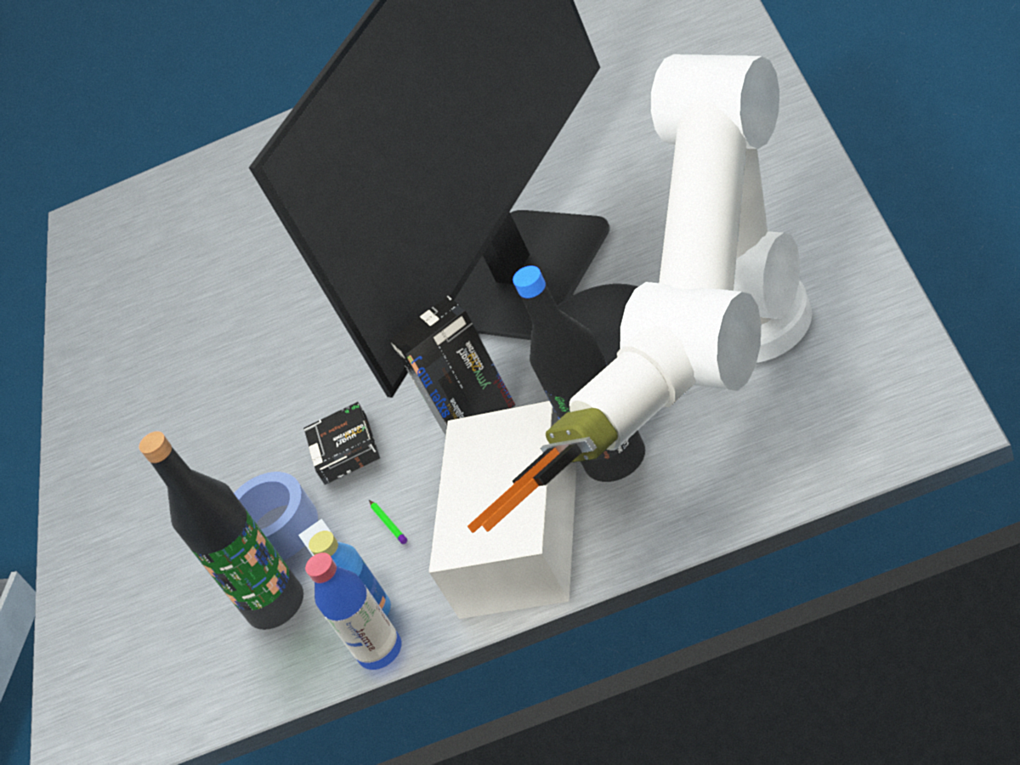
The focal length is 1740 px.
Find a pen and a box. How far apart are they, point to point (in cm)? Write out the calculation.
Pen: at (388, 522), depth ~ 207.2 cm
Box: at (450, 365), depth ~ 205.5 cm
Gap in the image plane ~ 20.1 cm
Depth gap = 207.2 - 205.5 = 1.7 cm
Total distance = sqrt(gap in the image plane**2 + depth gap**2) = sqrt(20.1**2 + 1.7**2) = 20.2 cm
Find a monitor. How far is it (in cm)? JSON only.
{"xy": [433, 167], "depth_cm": 209.3}
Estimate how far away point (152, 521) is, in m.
2.24
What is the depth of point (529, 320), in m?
2.23
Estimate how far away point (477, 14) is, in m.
2.13
